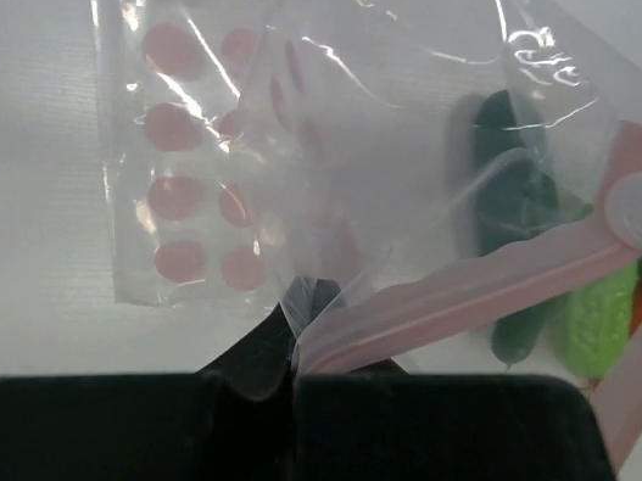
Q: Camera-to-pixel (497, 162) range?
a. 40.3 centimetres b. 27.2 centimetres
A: b.
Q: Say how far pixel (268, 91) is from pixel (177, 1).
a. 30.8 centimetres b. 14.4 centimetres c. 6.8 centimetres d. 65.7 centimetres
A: c.
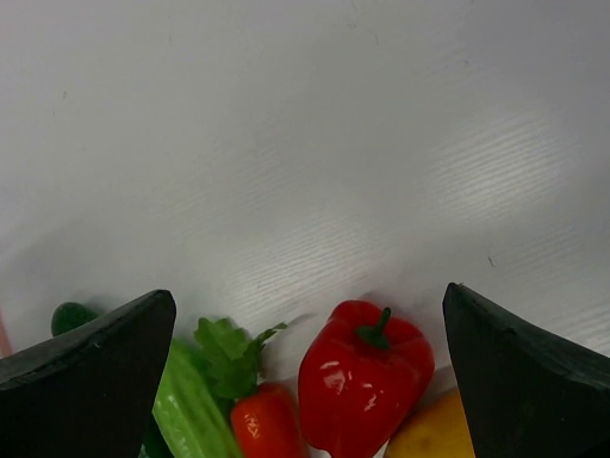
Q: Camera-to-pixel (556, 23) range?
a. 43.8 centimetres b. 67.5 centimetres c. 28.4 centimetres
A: c.
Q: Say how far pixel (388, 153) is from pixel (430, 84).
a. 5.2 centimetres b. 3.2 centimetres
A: a.
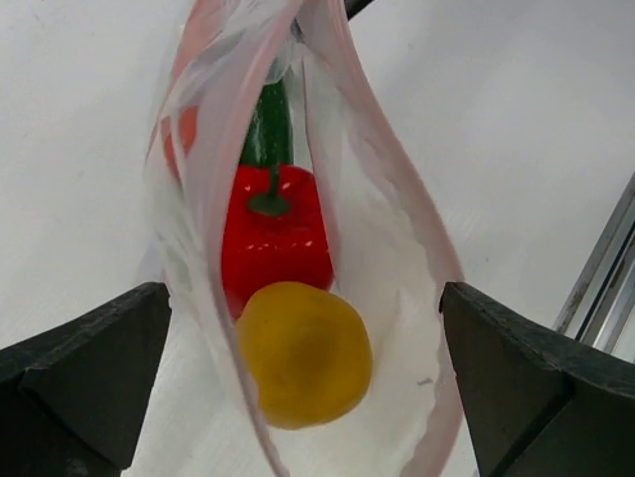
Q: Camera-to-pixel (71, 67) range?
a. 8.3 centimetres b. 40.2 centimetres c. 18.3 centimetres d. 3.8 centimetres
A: b.
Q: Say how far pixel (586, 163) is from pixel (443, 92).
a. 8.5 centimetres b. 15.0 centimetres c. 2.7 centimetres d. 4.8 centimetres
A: b.
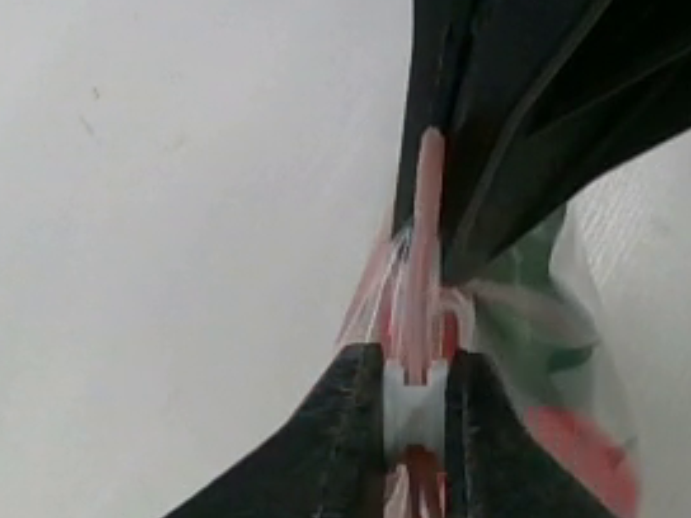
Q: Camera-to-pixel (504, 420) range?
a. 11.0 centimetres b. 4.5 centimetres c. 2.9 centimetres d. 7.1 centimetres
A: a.
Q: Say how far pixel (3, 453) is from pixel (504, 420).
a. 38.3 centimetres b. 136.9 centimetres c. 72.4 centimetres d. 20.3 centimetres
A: a.
